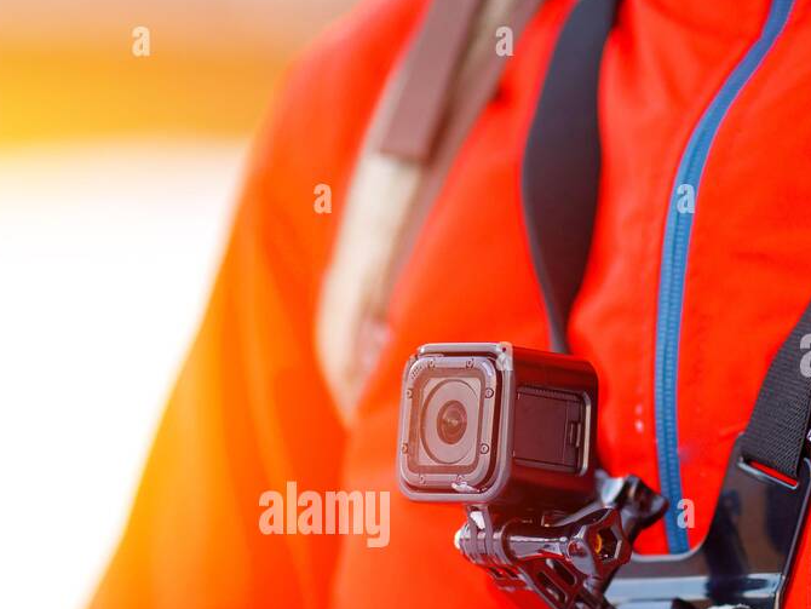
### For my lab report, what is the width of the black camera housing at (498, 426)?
Something like 4.0 centimeters.

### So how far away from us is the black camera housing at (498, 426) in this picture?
Close to 53.4 centimeters.

